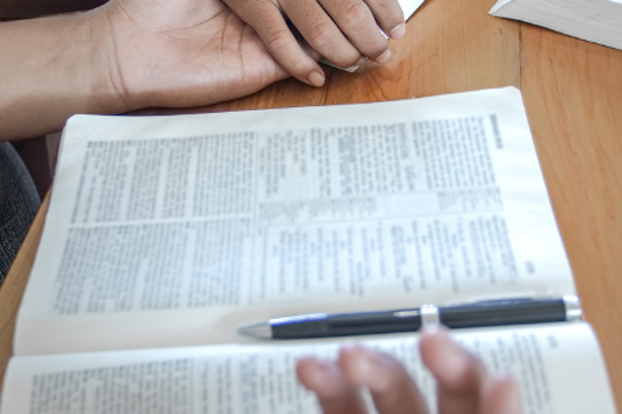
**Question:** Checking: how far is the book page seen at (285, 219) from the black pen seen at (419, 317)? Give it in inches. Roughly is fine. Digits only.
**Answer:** 3

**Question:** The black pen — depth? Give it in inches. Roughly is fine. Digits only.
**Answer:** 16

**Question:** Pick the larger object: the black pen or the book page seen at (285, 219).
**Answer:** book page

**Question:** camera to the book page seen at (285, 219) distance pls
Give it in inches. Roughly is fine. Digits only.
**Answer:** 18

